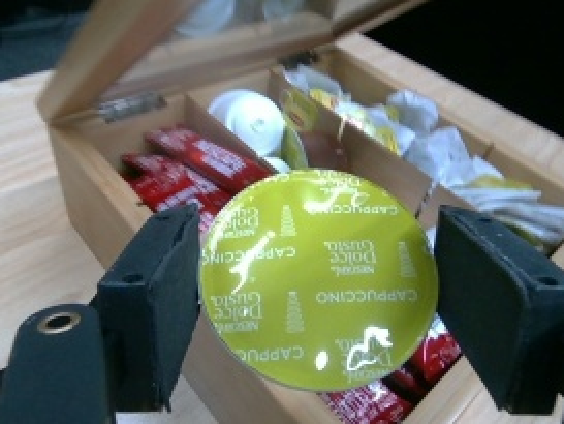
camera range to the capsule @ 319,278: 8.7 centimeters.
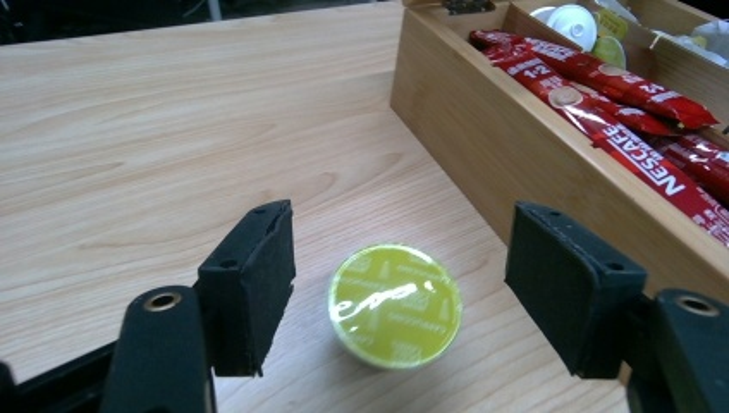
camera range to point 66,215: 20.0 centimeters.
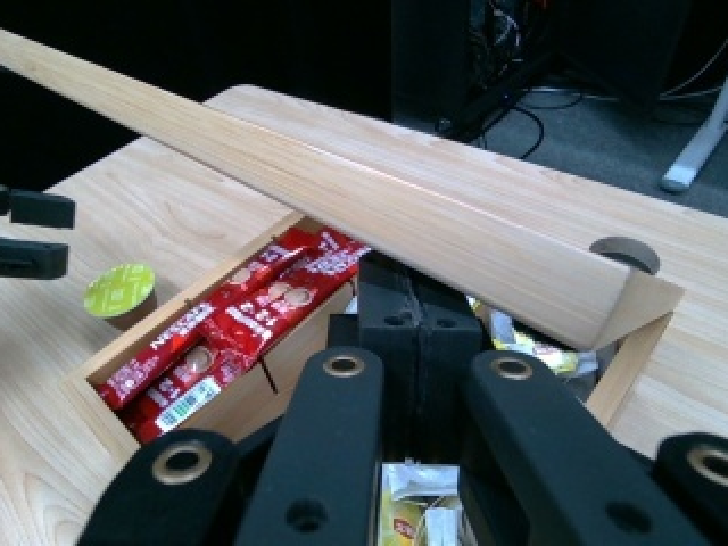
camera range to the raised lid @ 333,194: 9.7 centimeters.
